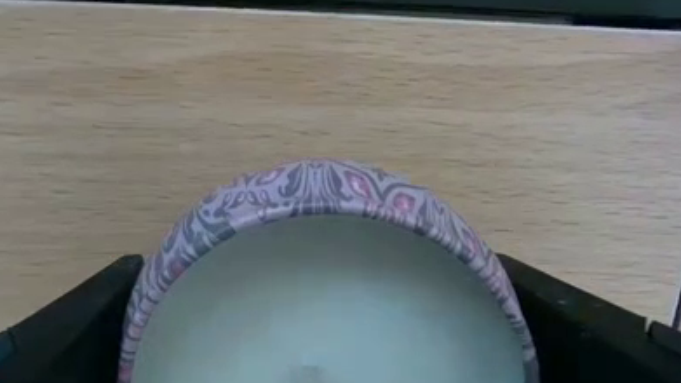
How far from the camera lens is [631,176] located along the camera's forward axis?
12.9 cm

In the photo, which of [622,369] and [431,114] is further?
[431,114]

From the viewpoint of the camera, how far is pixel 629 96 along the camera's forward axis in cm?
12.4

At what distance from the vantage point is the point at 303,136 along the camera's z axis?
0.374ft

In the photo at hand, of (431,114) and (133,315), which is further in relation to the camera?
(431,114)

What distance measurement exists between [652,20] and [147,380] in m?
0.14

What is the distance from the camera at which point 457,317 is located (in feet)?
0.29

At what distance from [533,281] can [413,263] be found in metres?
0.02

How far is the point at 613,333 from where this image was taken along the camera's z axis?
0.254ft

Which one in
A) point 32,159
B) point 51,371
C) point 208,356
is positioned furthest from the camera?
point 32,159

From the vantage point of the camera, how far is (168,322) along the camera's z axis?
8.2 cm

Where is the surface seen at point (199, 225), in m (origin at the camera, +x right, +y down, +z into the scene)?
(-0.019, 0.005, 0.076)

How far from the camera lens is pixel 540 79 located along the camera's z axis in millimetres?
120

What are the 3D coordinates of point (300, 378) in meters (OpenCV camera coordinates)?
(-0.006, 0.029, 0.089)

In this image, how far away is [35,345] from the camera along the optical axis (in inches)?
2.60

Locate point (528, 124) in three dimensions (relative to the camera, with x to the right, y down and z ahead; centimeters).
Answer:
(3.8, -1.4, 12.2)

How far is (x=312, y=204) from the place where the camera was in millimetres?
74

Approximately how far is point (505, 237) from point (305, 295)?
60mm

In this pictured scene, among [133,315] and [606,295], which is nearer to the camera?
[133,315]

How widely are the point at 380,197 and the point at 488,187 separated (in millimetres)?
53

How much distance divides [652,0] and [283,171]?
4.23 inches

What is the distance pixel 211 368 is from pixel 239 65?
5.6cm

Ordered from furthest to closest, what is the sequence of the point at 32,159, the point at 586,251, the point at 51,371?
the point at 586,251 → the point at 32,159 → the point at 51,371
